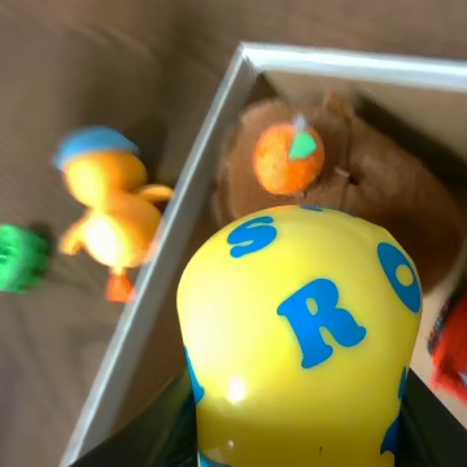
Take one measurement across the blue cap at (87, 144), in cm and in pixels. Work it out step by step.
Actual size ~ 4.5 cm
Edge pixels: (58, 151), (125, 137)
Size in pixels = sqrt((125 - 58)**2 + (151 - 137)**2) = 68 px
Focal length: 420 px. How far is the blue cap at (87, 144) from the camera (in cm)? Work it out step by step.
Depth = focal length * actual size / size in pixels = 420 * 4.5 / 68 = 27.8 cm
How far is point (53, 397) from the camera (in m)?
0.295
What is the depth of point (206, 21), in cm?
33.6
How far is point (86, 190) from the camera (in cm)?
27.6
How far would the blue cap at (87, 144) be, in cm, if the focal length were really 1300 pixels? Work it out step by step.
Depth = focal length * actual size / size in pixels = 1300 * 4.5 / 68 = 86.0 cm
